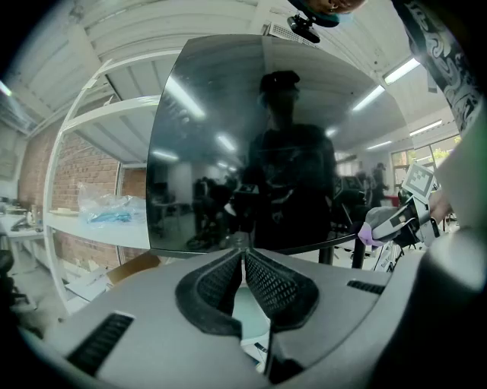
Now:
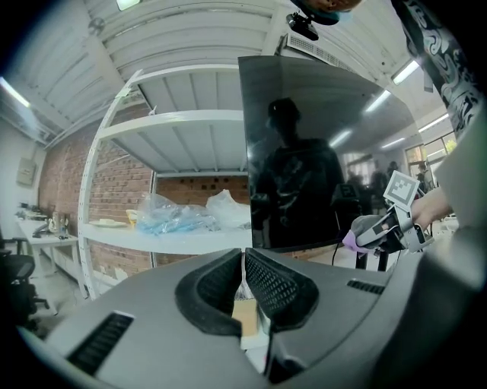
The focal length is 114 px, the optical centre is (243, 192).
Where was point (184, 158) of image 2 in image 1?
[143, 148]
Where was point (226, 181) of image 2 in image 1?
hidden
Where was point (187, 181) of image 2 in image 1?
hidden
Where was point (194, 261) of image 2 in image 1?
on the gripper
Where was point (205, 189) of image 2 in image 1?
hidden
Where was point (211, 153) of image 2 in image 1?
hidden
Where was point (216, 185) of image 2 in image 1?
hidden
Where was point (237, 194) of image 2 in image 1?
hidden
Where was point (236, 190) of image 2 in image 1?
hidden
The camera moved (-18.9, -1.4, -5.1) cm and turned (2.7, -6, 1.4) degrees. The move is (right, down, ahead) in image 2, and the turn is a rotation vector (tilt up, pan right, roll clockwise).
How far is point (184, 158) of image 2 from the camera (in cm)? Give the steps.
Same point in image 1: (143, 148)
Lens distortion: too large to triangulate
Depth ≈ 67.9 cm
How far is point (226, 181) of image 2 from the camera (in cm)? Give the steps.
Same point in image 1: hidden, so can't triangulate
Depth ≈ 103.1 cm
